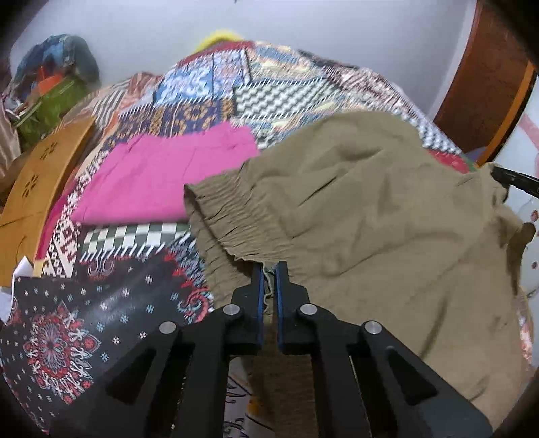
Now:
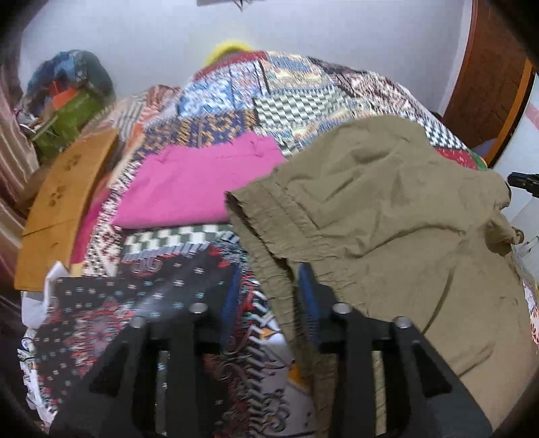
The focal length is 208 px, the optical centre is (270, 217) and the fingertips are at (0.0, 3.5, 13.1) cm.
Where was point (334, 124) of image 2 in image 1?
[318, 117]
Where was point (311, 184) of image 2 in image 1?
[286, 182]
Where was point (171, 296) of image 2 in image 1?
[117, 307]
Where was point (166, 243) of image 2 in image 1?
[122, 243]
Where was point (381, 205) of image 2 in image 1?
[366, 210]
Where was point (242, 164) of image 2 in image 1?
[213, 156]
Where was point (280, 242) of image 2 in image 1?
[241, 249]
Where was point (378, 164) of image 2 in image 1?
[365, 163]
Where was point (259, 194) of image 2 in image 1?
[222, 191]
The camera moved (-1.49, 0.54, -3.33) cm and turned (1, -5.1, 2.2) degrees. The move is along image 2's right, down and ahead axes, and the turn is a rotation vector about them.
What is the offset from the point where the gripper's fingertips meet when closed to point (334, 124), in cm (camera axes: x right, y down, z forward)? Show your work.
Match in image 1: (318, 117)
Lens distortion: too large to triangulate
Depth ≈ 29.7 cm
Right of the camera ≈ 10.2 cm
Down from the camera ≈ -14.8 cm
Offset = (right, down, depth) - fingertips = (10.2, -14.8, 29.7) - (0.0, 3.5, 13.1) = (10.2, -18.3, 16.6) cm
Between the fingers? no
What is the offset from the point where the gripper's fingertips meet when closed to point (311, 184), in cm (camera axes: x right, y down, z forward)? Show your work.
Match in image 1: (286, 182)
Lens distortion: small
With the camera's turn undone = (286, 182) rotated by (-1, 5.1, -2.2) degrees = (303, 184)
Shift in x = 303 - 311 = -8 px, too small to triangulate
Depth ≈ 21.5 cm
Right of the camera ≈ 4.4 cm
Down from the camera ≈ -3.4 cm
Offset = (right, down, depth) - fingertips = (4.4, -3.4, 21.5) - (0.0, 3.5, 13.1) = (4.4, -6.9, 8.4) cm
Between the fingers? no
